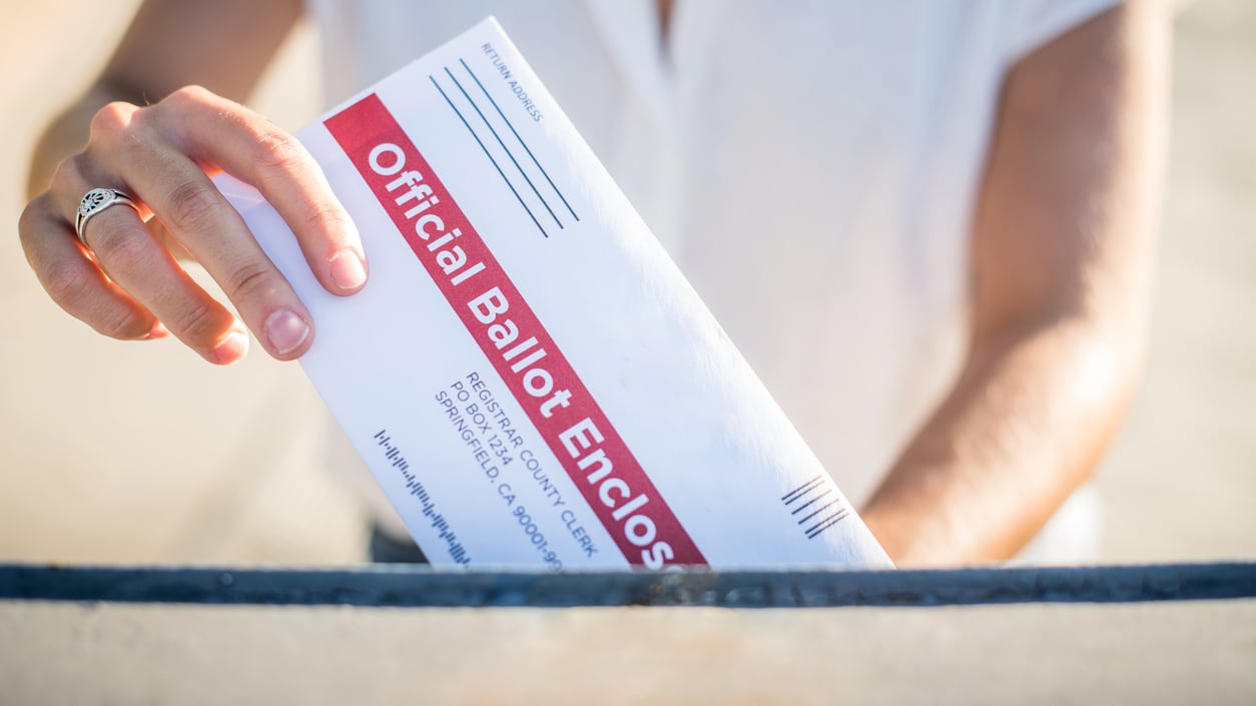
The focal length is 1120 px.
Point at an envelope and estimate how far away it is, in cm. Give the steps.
Pixel: (540, 345)
Edge pixels: (330, 114), (741, 567)
Size in pixels = √((741 - 330)² + (567 - 114)²) = 612 px
Real size ≈ 20.0 cm
Distance from the camera = focal length × real size / size in pixels = 1120 × 20.0 / 612 = 36.6 cm
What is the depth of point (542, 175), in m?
0.38
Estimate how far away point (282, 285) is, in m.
0.38
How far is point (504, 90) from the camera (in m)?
0.39
